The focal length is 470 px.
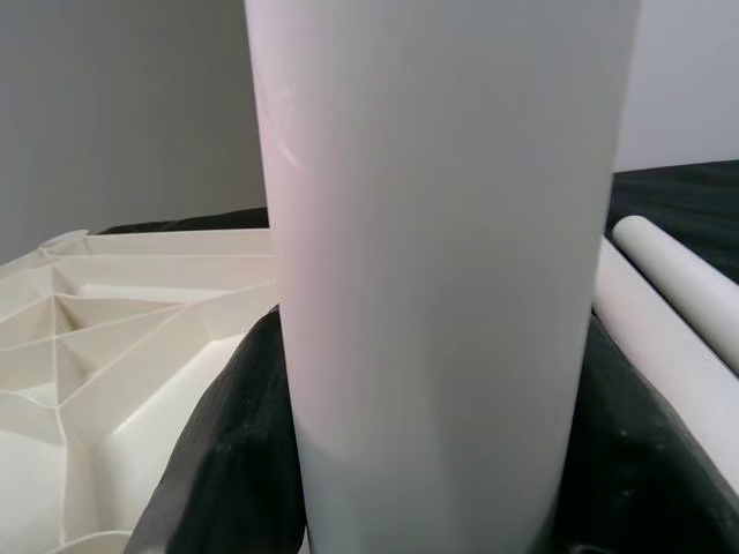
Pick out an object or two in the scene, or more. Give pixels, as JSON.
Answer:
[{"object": "tube", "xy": [450, 266]}]

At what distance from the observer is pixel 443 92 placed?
52mm

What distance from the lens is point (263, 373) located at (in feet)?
0.20

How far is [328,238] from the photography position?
5.5 cm

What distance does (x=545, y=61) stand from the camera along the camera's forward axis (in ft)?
0.18

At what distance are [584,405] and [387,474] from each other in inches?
1.01

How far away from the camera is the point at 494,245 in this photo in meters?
0.06

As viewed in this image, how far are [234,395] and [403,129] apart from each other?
0.04 metres

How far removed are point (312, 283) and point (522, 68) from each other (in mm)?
35

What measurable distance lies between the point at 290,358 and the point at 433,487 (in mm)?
24

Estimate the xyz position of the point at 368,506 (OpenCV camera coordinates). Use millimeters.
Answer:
(0, 30, 59)

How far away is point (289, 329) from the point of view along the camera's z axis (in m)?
0.06

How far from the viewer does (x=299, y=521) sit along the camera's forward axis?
0.213ft

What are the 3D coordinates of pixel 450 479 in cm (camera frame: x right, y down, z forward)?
(1.0, 2.5, 5.6)

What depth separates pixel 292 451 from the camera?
0.203 ft
